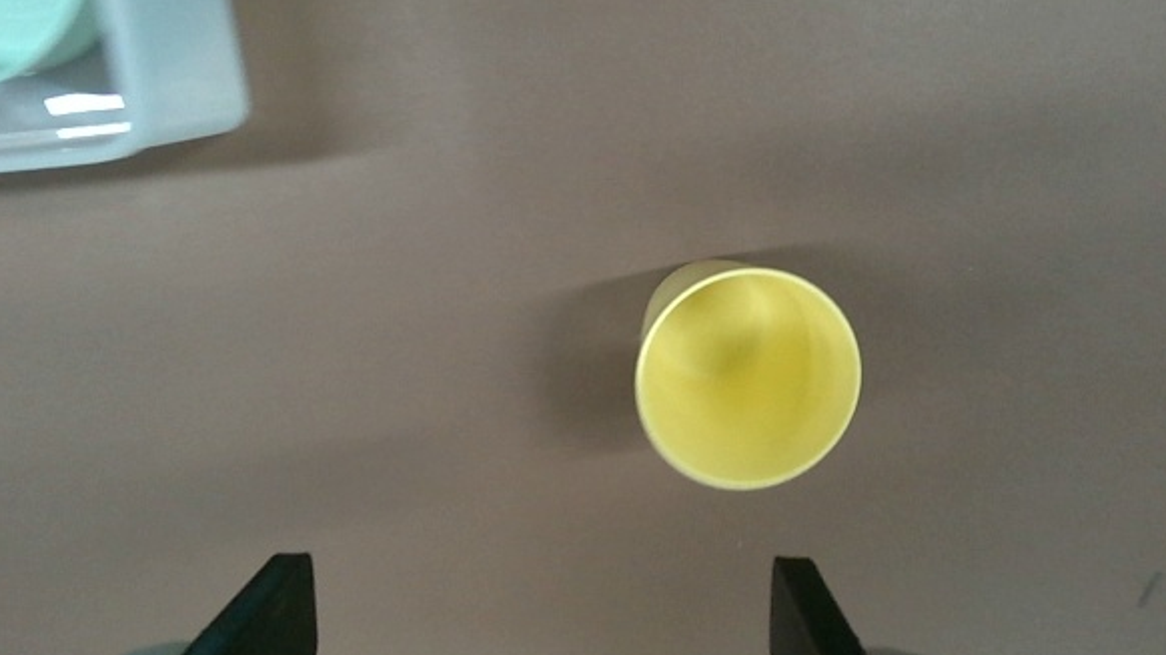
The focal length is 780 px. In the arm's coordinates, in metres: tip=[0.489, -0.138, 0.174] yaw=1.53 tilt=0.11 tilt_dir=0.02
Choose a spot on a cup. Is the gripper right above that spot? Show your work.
Cup: at (748, 375)
Where the gripper would land: (565, 368)
Offset right in the picture ~ 0.079 m
Offset up in the picture ~ -0.002 m
Picture right, in the arm's axes = (cos(yaw), sin(yaw)) = (cos(1.53), sin(1.53)) = (0.041, 0.999)
Picture up, in the arm's axes = (-sin(yaw), cos(yaw)) = (-0.999, 0.041)
Move = offset right * picture right + offset up * picture up = 0.079 * (0.041, 0.999) + (-0.002) * (-0.999, 0.041) = (0.005, 0.079) m
Target = tip + move = (0.489, -0.138) + (0.005, 0.079) = (0.494, -0.059) m
Length of the move = sqrt(0.005**2 + 0.079**2) = 0.079 m
Lined up (within 0.02 m)? 0.079 >= 0.02, so no
